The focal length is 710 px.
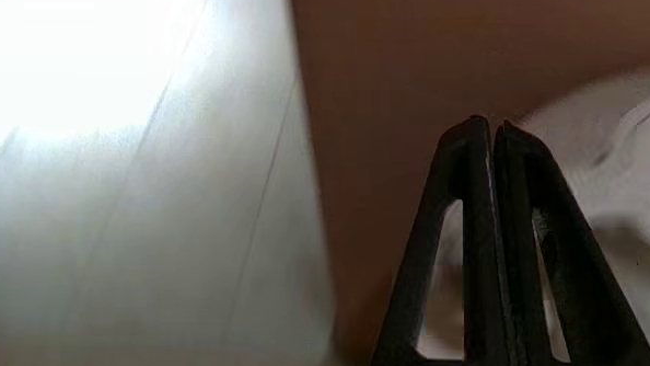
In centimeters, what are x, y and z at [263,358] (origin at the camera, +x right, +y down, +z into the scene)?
(-11.0, 32.8, 136.5)

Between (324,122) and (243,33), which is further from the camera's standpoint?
(243,33)

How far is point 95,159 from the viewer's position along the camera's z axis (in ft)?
5.62

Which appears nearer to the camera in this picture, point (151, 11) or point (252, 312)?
point (252, 312)

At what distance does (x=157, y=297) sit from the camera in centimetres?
146.7

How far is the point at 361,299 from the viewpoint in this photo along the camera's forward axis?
118.8 centimetres

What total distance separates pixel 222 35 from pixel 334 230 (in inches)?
42.93

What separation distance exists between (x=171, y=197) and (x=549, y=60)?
109.7cm

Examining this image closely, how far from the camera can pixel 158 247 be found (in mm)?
1543

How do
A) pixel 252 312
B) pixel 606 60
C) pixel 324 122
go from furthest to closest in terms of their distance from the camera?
pixel 252 312 > pixel 324 122 > pixel 606 60

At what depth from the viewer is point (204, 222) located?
1574 millimetres

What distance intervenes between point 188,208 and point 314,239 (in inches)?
11.37

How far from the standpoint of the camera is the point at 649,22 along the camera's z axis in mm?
633

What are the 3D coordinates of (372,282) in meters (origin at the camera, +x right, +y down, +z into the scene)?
(0.079, 0.156, 1.132)

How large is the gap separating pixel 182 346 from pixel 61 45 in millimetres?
972

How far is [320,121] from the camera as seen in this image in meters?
0.81

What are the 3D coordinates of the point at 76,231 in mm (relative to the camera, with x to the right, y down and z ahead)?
(-513, 101, 1585)

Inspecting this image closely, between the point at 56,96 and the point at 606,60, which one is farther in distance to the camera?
the point at 56,96

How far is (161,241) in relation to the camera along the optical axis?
155.4 centimetres

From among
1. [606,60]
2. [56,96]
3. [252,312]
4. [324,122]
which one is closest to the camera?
[606,60]

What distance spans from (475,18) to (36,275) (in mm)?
1171

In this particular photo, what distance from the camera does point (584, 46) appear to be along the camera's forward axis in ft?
2.19

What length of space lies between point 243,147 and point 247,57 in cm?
31.3
